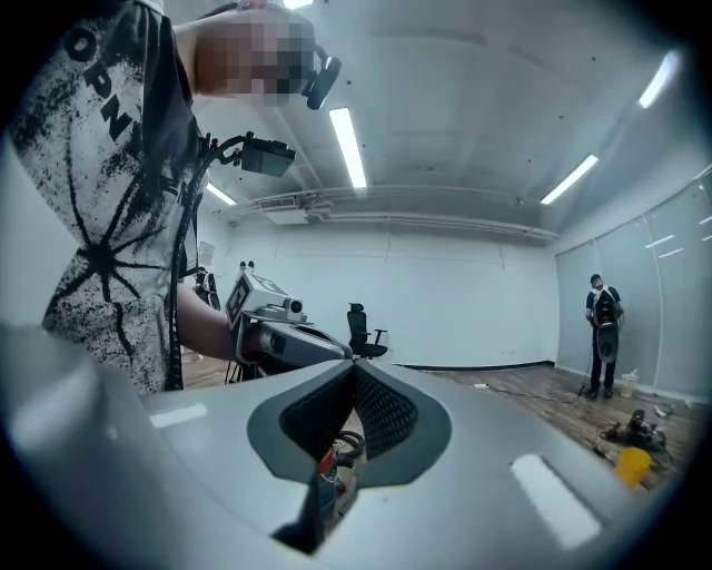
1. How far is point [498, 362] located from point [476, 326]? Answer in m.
0.96 m
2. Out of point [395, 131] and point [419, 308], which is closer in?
point [395, 131]
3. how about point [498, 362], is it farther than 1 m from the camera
yes
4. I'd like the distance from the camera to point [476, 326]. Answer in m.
2.86 m
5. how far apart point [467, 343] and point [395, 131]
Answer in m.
4.04 m
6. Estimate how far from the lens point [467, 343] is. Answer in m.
2.84 m
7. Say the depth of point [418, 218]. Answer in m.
2.97 m
